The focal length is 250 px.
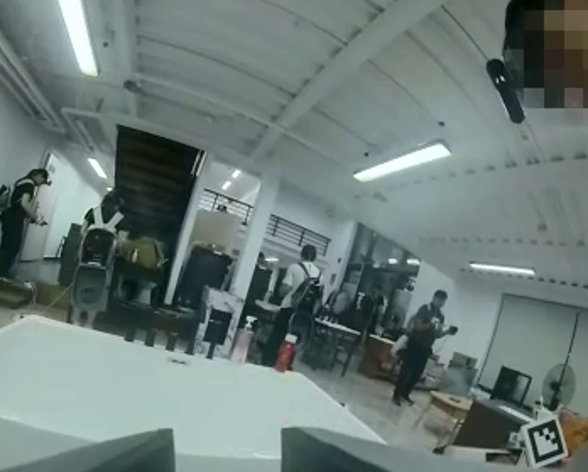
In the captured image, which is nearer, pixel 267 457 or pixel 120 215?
pixel 267 457

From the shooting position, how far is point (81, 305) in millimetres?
1758

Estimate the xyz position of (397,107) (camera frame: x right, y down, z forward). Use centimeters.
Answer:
(94.6, -116.7, 230.8)

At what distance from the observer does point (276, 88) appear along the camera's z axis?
8.091 ft

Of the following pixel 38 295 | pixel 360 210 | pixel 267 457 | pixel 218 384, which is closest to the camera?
pixel 267 457

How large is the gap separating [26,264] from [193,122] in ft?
12.189

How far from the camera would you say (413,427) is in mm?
2352

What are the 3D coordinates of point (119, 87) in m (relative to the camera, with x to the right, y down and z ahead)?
(-1.793, -1.805, 2.374)

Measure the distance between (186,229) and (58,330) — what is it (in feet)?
9.319

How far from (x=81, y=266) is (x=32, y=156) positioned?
2540 mm

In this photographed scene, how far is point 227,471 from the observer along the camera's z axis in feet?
1.386

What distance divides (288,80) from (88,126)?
9.539 feet

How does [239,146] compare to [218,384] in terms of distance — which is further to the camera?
[239,146]

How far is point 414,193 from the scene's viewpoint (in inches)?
141.89

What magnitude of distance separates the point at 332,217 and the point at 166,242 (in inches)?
128.09

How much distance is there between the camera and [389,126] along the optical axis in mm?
2570

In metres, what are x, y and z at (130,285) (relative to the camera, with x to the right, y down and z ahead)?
(-2.070, 0.546, 2.779)

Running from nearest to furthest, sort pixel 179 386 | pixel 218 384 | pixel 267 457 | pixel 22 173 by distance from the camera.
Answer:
pixel 267 457 < pixel 179 386 < pixel 218 384 < pixel 22 173

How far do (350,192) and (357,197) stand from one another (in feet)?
0.566

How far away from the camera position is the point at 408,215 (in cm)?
427.3

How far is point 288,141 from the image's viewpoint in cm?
328.6

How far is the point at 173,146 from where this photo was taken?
11.571 ft
